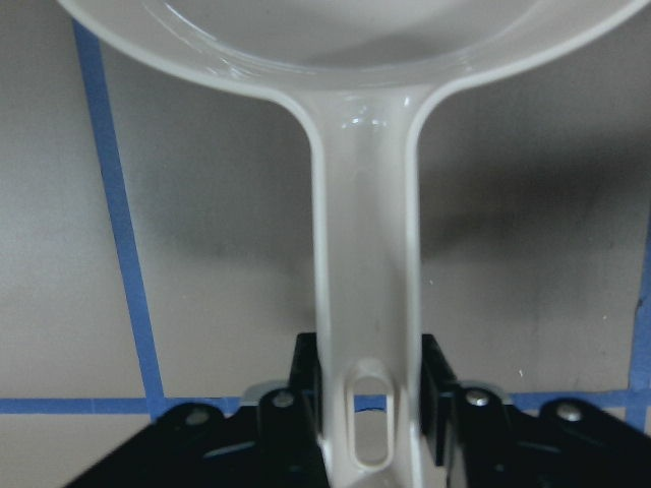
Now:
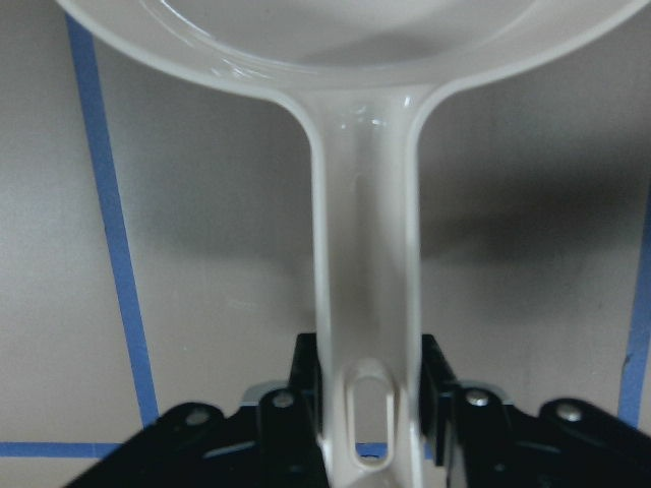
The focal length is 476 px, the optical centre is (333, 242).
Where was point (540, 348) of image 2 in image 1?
[549, 292]
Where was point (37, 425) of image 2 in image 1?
[34, 381]
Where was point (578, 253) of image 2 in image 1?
[587, 190]
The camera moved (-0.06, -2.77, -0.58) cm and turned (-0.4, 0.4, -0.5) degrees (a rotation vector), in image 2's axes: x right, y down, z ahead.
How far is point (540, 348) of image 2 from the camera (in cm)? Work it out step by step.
In image 1: (549, 292)
Lens distortion: small
Without the rotation = (549, 292) rotated by (0.4, -0.4, 0.5) degrees = (544, 290)
Disparity in y = 290 - 348 = -58 px
Pixels from centre = 290 - 242 = 48 px
Depth = (focal length * move down - pixels from centre * move ahead) / disparity = (476 * (-2.77) - 48 * (-0.58)) / (-58) = (-1318.52 - (-27.84)) / (-58) = -1290.68 / (-58) = 22.3 cm
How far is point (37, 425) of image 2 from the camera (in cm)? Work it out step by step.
In image 1: (34, 381)
Lens distortion: small
Without the rotation = (34, 381) rotated by (0.4, -0.4, 0.5) degrees = (29, 375)
Disparity in y = 375 - 425 = -50 px
Pixels from centre = 375 - 242 = 133 px
Depth = (focal length * move down - pixels from centre * move ahead) / disparity = (476 * (-2.77) - 133 * (-0.58)) / (-50) = (-1318.52 - (-77.14)) / (-50) = -1241.38 / (-50) = 24.8 cm
